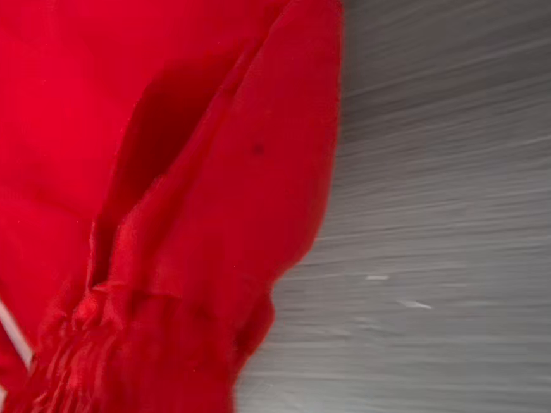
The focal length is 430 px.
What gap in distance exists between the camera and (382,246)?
20.9 centimetres

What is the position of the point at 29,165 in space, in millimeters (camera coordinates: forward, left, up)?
(227, 144, 25)

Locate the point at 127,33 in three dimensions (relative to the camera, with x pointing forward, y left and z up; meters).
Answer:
(0.218, 0.077, 0.084)

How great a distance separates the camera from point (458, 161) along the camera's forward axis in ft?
0.666

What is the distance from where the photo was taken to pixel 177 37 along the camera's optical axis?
0.705 feet

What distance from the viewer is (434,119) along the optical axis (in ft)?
0.673

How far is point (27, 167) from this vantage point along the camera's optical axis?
227 millimetres

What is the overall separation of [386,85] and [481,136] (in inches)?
1.58

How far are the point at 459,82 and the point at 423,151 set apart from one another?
26 mm

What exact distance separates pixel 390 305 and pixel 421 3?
0.116 metres

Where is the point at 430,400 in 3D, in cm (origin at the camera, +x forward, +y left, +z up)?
(20.5, -6.3, -7.9)

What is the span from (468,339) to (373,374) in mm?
39

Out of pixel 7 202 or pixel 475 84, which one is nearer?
pixel 475 84

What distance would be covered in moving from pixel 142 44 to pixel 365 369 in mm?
183

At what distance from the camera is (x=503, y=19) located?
200mm

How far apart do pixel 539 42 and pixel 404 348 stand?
118mm

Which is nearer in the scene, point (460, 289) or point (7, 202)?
point (460, 289)

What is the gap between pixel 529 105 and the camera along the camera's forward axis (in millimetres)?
199

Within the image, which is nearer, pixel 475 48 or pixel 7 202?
pixel 475 48

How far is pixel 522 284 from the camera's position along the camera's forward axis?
199 millimetres

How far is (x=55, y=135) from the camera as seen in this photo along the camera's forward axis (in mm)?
224
